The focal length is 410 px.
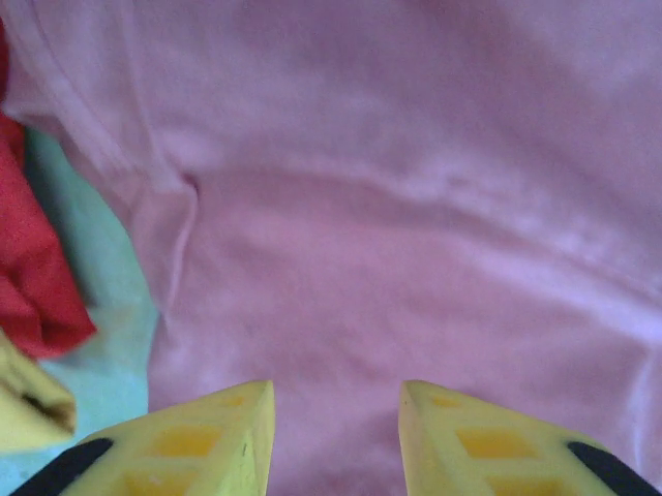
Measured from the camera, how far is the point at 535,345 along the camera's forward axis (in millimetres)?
144

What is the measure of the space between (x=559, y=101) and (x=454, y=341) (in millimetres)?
85

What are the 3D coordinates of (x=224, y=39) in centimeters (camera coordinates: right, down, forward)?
(-3.3, -6.4, 12.4)

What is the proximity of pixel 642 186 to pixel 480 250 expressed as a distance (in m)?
0.049

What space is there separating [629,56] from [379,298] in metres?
0.102

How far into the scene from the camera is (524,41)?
111 millimetres

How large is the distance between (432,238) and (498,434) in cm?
7.5

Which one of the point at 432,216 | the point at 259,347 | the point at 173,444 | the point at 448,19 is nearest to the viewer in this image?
the point at 173,444

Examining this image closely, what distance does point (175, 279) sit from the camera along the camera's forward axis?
0.521ft

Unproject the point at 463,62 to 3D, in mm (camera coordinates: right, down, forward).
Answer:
(38, -53, 116)

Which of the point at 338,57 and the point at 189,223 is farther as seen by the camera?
the point at 189,223

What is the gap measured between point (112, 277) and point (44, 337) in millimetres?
31

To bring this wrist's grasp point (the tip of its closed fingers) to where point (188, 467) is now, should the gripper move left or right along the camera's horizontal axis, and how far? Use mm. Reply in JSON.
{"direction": "left", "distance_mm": 22}

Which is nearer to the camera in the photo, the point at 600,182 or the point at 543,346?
the point at 600,182

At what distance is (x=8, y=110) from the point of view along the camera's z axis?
0.419 ft

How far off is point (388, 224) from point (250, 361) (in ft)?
0.268

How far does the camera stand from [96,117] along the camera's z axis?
14.0cm

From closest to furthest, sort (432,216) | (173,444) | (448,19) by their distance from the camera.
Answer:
(173,444), (448,19), (432,216)

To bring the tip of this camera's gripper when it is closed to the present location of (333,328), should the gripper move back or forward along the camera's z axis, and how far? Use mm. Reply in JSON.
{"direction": "forward", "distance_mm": 60}

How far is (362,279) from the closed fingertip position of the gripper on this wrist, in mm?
55

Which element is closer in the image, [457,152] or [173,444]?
[173,444]

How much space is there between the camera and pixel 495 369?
5.90 inches

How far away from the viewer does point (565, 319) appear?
138 mm

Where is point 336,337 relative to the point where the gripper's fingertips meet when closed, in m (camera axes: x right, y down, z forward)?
(0.001, 0.005, 0.061)

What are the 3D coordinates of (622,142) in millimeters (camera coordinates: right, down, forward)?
(84, -31, 116)

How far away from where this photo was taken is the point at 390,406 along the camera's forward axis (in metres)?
0.164

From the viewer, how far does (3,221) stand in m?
0.129
